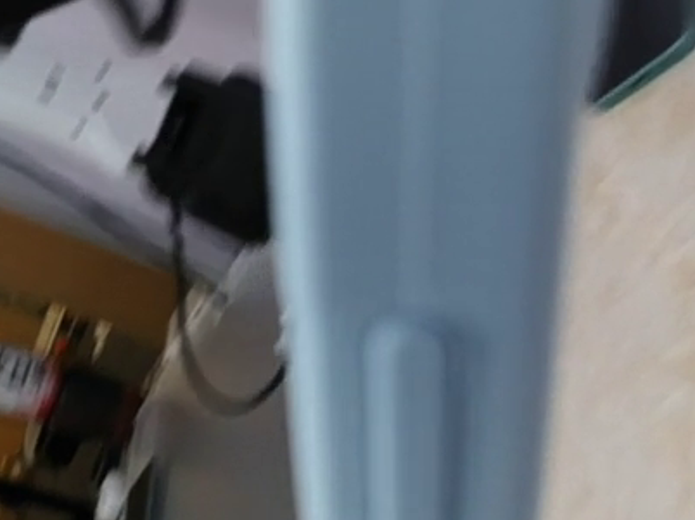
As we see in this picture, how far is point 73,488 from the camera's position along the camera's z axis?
3.714 metres

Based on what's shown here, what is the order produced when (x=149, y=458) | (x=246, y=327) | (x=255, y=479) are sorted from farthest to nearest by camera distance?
(x=149, y=458), (x=246, y=327), (x=255, y=479)

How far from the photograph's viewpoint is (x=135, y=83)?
0.478 m

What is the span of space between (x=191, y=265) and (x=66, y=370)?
0.815ft

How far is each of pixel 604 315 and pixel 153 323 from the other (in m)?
1.483

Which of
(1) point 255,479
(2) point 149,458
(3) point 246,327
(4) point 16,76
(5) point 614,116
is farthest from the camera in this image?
(2) point 149,458

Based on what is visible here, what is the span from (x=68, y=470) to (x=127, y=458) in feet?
9.743

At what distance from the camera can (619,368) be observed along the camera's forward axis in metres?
0.315

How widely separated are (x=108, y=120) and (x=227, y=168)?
0.236ft

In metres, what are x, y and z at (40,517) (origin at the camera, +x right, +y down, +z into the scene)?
(-1.295, 1.076, 3.547)

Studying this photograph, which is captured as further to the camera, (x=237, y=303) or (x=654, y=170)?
(x=237, y=303)

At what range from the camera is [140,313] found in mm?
1721

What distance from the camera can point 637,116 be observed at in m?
0.360

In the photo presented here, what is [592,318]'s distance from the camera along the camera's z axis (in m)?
0.340

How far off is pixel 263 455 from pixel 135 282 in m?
1.163

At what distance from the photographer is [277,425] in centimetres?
59.1

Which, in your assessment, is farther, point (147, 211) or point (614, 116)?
point (147, 211)

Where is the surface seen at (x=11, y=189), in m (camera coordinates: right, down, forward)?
(-0.300, -0.063, 0.764)

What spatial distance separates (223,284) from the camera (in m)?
0.841

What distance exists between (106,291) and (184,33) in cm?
108.3

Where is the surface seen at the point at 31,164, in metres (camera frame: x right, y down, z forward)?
(-0.279, -0.083, 0.759)

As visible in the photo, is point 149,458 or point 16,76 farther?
point 149,458

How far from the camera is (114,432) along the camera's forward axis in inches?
39.23
